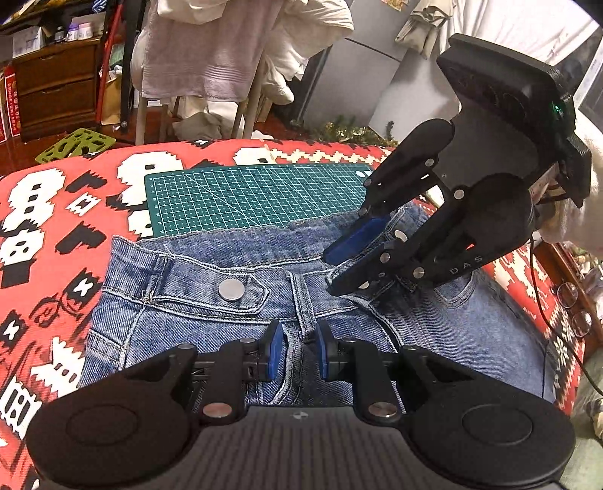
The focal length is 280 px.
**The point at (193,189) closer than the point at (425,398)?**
No

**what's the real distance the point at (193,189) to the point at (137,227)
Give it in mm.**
67 mm

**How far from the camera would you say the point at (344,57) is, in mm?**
It's 1170 mm away.

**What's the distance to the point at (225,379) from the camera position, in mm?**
Depth: 75 mm.

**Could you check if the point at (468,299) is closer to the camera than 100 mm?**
No

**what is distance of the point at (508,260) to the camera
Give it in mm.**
I'd estimate 377 mm.

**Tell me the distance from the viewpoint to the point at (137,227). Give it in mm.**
Estimated at 195 mm.

